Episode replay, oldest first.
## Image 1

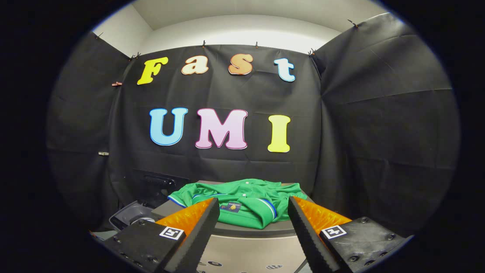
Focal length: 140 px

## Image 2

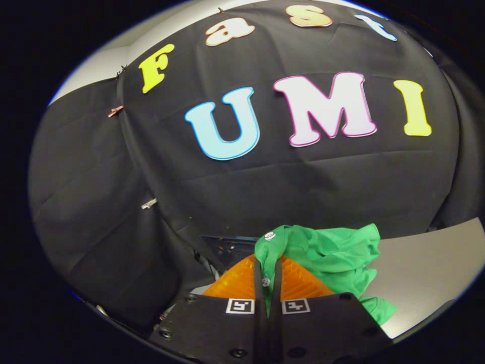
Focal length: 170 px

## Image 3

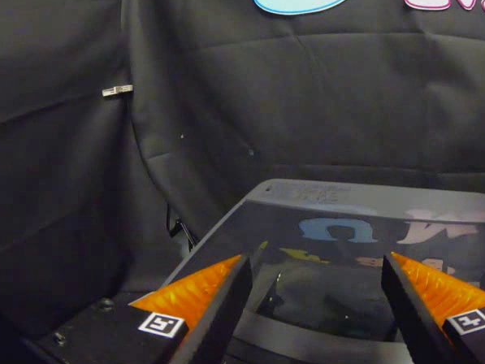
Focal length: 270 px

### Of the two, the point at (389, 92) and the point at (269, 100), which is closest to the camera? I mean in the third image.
The point at (389, 92)

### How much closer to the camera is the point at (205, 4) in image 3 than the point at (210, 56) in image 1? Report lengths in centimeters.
44 centimeters

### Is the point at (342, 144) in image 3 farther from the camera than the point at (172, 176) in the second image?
No

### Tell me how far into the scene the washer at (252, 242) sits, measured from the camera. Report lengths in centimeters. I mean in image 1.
20 centimeters

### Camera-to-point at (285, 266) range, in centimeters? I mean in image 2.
11 centimeters

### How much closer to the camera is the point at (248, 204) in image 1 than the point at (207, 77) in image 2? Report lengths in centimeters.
28 centimeters

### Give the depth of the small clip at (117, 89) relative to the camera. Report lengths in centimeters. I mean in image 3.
78 centimeters

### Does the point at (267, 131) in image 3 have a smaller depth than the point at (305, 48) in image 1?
Yes

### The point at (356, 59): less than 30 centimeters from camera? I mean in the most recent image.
No

